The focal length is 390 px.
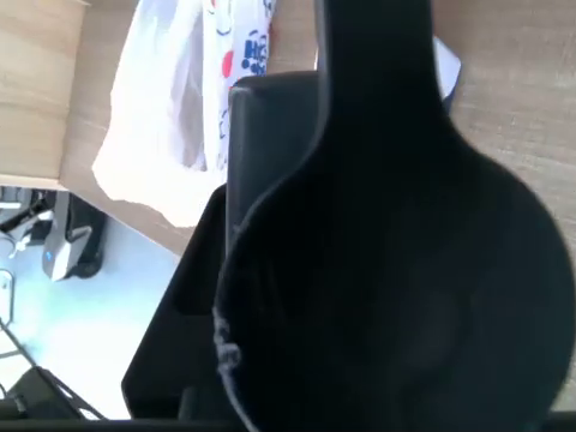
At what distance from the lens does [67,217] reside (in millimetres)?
1650

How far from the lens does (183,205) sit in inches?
17.19

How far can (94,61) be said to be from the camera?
25.49 inches

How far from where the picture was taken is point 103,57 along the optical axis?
0.638m

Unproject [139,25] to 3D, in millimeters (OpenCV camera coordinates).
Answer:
(-183, -236, 472)

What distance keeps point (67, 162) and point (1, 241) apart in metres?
1.259

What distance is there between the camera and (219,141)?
0.398 metres

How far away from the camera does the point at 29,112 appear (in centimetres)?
64.5

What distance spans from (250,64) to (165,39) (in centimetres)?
15.4

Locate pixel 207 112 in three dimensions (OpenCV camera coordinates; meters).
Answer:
(-0.082, -0.105, 0.391)

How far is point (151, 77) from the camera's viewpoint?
0.474 meters

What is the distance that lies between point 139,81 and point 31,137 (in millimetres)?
327

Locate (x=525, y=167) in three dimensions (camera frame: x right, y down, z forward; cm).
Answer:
(16.4, -3.4, 28.0)

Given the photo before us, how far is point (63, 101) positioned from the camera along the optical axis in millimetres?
682

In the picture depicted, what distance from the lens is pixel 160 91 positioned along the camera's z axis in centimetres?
47.9
